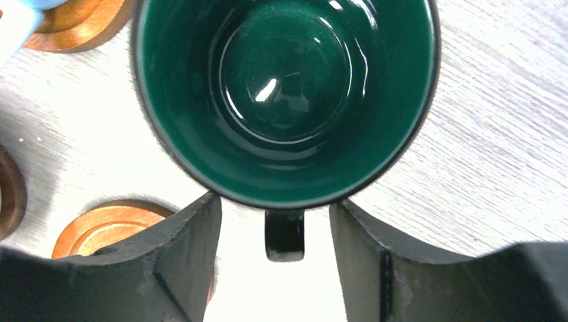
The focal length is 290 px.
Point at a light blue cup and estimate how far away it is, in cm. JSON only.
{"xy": [22, 16], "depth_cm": 13.7}
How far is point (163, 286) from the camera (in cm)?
7.7
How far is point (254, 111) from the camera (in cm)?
15.8
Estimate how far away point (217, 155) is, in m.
0.108
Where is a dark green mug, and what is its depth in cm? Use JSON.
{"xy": [287, 84], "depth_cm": 15.6}
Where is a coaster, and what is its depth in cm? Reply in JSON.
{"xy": [82, 23], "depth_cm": 15.7}
